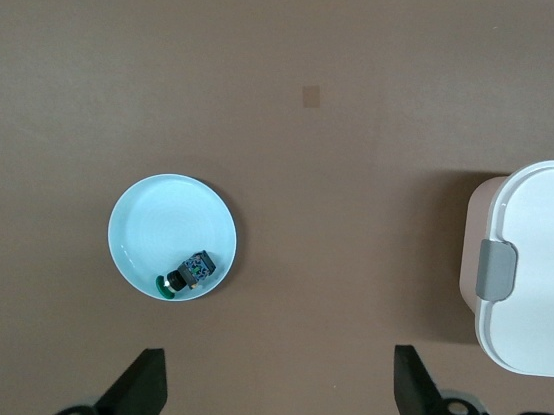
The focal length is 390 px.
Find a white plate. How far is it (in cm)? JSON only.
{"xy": [169, 218], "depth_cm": 56.2}
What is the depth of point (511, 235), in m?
0.40
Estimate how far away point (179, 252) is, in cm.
56.9
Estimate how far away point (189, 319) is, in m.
0.58
